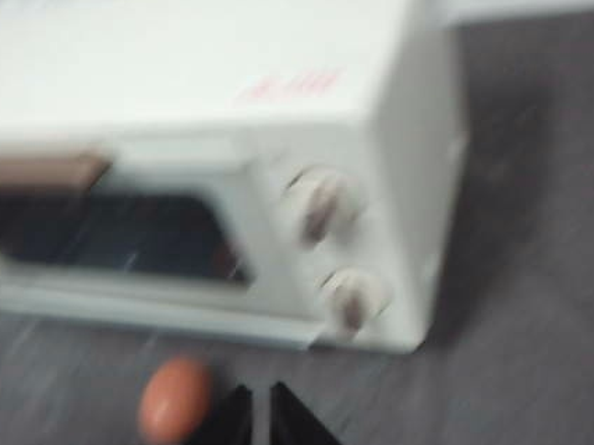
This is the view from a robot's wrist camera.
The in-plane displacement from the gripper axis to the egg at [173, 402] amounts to 2.1 inches to the left and 6.3 inches down.
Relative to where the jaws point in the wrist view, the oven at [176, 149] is 0.2 inches up.
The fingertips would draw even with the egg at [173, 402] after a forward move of 9.0 inches.
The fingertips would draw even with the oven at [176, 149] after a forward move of 8.3 inches.
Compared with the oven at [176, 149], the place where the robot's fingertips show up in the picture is lower.
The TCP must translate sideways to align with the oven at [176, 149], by 1.6 inches to the left.
